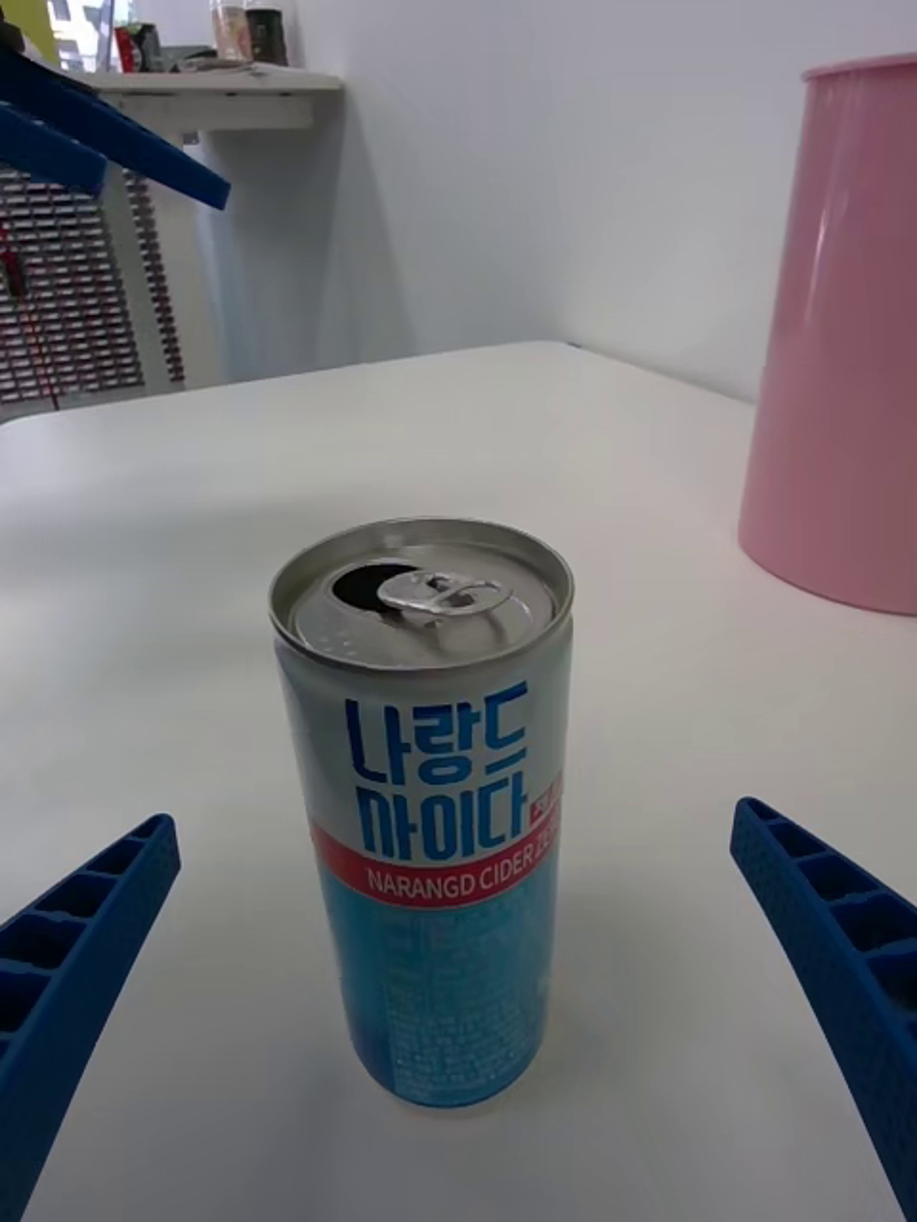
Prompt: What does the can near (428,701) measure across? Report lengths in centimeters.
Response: 4.6 cm

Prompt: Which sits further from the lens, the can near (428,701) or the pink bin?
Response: the pink bin

